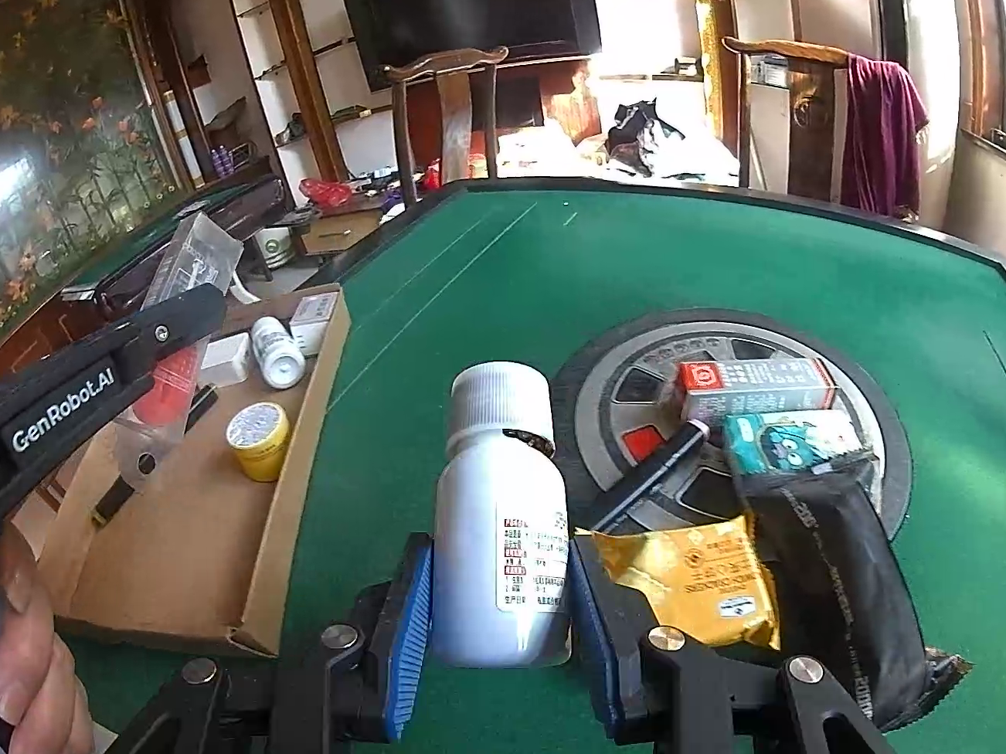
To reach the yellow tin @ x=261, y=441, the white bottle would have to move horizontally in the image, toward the left.
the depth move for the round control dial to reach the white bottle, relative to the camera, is closer
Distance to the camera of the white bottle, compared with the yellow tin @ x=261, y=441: closer.
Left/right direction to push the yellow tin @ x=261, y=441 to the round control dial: right.
